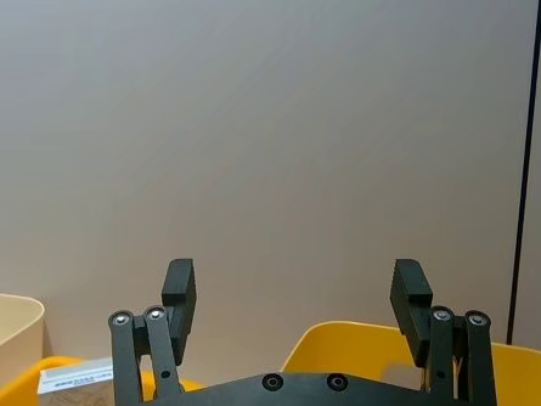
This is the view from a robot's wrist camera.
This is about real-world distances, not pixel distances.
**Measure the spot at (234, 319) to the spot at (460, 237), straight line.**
22.2cm

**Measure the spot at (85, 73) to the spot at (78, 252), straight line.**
18.5cm

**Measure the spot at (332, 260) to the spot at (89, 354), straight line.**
29.5cm

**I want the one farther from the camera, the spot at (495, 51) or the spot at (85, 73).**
the spot at (85, 73)

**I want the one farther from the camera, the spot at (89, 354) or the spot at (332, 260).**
the spot at (89, 354)

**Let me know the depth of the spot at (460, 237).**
39.7cm

